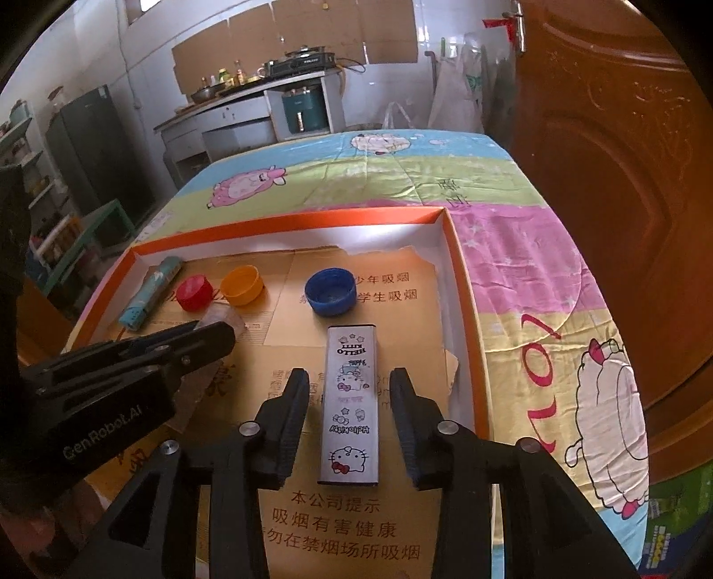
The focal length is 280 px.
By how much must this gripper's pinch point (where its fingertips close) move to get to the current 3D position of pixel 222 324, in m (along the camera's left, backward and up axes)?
(0.071, -0.008, 0.026)

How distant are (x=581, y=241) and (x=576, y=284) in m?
0.440

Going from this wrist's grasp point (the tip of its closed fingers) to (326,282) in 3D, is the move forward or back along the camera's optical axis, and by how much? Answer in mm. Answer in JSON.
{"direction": "forward", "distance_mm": 36}

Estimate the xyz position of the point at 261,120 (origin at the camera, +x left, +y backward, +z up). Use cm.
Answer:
(59.0, -143.8, 120.9)

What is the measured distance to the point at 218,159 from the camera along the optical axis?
150.7 centimetres

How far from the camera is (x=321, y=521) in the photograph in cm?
9.4

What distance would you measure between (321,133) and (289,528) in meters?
1.671

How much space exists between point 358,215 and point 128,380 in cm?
16.3

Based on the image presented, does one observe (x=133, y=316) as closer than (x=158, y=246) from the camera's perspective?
Yes

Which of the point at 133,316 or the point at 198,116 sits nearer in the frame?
the point at 133,316

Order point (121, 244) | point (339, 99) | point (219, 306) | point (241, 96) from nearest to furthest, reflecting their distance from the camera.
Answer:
point (219, 306) < point (241, 96) < point (339, 99) < point (121, 244)

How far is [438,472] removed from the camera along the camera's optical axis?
0.211 feet

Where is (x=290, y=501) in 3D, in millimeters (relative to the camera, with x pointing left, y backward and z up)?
(28, -101, -90)

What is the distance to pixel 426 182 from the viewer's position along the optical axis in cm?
26.1

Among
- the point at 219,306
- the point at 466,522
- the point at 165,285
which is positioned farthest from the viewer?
the point at 165,285

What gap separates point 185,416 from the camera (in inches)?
4.68

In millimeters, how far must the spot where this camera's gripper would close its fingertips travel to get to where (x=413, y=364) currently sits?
31

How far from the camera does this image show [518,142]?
628 millimetres

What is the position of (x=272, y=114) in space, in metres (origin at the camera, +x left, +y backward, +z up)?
(0.440, -1.228, 1.070)

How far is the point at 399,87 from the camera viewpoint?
1.350 meters

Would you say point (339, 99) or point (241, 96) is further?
point (339, 99)

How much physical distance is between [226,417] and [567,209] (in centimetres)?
71.4

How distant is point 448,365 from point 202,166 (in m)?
2.033

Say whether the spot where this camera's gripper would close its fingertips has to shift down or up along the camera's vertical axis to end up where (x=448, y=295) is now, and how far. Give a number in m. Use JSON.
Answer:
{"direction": "up", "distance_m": 0.042}

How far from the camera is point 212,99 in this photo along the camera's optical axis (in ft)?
3.647

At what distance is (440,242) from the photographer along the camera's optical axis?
0.172m

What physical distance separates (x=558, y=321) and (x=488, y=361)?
62mm
